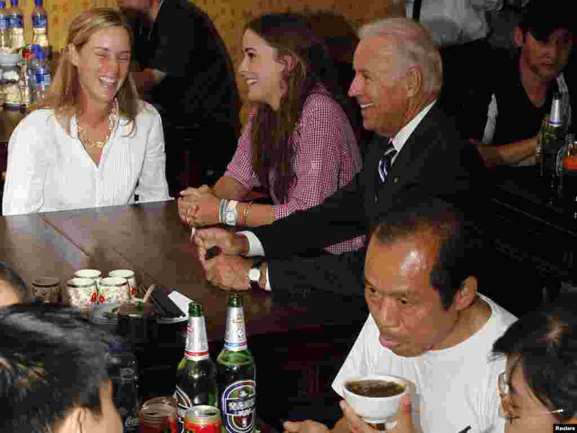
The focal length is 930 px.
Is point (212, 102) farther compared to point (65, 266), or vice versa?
point (212, 102)

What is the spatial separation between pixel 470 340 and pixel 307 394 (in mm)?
698

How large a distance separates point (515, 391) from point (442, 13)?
4.06 meters

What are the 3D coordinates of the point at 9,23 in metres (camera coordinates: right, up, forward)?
(-1.62, 1.12, 5.38)

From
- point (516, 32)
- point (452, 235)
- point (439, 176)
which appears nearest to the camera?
point (452, 235)

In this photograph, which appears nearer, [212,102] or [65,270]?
[65,270]

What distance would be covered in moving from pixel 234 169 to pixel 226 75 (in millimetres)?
2181

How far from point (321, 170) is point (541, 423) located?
6.71 feet

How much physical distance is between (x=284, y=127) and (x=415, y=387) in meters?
1.62

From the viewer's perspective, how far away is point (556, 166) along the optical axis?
3.54 meters

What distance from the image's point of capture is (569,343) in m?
1.36

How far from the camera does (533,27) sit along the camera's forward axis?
413cm

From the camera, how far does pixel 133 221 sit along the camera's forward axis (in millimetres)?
3271

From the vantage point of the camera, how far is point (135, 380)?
1.94 meters

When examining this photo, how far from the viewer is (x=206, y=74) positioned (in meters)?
5.64

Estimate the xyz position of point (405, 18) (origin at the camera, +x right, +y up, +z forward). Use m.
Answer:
(0.37, 0.61, 2.88)

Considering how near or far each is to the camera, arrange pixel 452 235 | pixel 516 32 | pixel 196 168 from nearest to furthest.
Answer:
pixel 452 235 < pixel 516 32 < pixel 196 168

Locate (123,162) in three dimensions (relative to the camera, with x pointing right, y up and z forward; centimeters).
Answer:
(-66, 21, 369)

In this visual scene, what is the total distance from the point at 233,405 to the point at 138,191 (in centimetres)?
207

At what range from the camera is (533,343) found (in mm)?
1388

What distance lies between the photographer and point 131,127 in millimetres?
3717

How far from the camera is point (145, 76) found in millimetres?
5379

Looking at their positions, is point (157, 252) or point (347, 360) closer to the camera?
point (347, 360)
